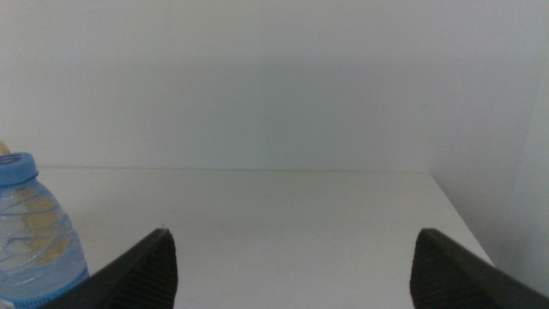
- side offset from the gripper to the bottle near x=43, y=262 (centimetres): left 17.1
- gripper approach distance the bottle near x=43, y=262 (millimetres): 132
